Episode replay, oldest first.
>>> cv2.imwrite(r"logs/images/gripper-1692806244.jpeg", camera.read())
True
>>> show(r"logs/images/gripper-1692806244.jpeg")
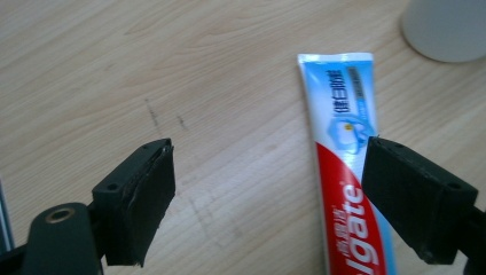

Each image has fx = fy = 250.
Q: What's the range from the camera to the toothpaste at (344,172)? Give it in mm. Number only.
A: 154
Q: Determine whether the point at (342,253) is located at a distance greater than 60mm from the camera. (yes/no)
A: yes
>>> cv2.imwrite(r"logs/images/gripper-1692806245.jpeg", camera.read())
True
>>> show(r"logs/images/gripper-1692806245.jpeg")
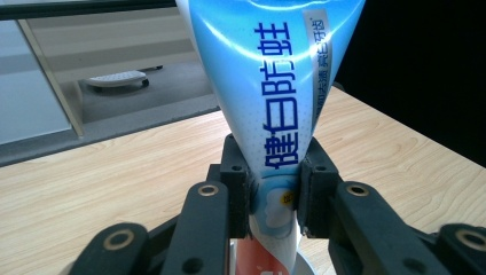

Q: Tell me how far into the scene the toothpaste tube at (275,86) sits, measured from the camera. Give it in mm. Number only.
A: 75
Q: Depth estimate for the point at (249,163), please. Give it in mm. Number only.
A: 85
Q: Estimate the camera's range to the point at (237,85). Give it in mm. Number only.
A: 76
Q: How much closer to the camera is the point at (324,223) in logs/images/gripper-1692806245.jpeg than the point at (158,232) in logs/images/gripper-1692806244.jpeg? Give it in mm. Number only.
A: 109
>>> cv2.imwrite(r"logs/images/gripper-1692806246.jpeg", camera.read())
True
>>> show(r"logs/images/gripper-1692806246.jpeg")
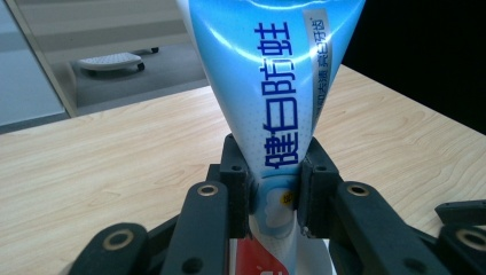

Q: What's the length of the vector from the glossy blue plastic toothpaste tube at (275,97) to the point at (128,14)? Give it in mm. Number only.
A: 1439
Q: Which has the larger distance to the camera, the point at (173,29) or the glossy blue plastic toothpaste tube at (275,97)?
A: point at (173,29)
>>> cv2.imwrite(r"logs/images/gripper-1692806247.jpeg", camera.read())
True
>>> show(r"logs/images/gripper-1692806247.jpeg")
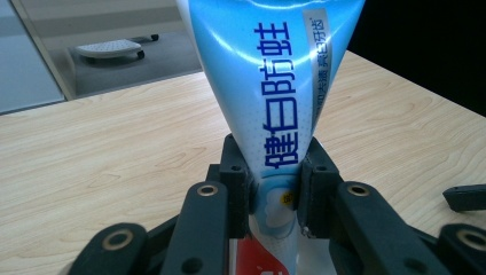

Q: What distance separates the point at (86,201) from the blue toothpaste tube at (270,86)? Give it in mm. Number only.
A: 247
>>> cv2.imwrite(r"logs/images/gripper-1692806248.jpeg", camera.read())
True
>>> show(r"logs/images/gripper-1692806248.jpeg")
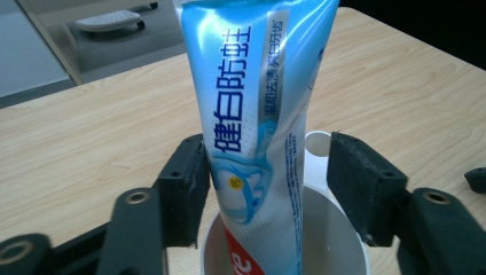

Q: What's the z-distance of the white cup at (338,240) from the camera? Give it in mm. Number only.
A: 131
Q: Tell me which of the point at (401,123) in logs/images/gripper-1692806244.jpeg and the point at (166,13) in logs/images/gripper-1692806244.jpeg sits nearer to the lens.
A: point at (401,123) in logs/images/gripper-1692806244.jpeg
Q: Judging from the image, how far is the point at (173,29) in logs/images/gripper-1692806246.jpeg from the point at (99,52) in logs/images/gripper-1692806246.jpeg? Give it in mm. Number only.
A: 407
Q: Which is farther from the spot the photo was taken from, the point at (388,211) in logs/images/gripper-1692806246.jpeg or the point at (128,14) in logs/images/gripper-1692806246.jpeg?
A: point at (128,14) in logs/images/gripper-1692806246.jpeg
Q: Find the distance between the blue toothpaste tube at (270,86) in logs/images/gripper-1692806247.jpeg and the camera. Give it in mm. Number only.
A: 75
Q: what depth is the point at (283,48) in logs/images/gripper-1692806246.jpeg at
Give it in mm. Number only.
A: 74
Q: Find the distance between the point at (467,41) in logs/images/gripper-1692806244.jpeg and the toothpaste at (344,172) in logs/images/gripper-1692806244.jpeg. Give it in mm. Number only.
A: 126
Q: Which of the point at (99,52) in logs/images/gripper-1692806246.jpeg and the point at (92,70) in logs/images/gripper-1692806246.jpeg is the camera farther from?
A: point at (92,70) in logs/images/gripper-1692806246.jpeg
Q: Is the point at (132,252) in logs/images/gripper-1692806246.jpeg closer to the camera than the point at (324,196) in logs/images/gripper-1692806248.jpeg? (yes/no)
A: yes
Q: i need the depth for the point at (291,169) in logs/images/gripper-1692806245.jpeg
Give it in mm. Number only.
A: 85
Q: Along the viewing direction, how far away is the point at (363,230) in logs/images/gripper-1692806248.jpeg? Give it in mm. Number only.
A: 77
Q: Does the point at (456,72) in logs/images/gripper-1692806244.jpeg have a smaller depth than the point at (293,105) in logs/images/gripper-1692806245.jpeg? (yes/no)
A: no
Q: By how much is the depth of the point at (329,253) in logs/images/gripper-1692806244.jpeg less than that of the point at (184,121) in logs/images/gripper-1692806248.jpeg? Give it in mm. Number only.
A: 160
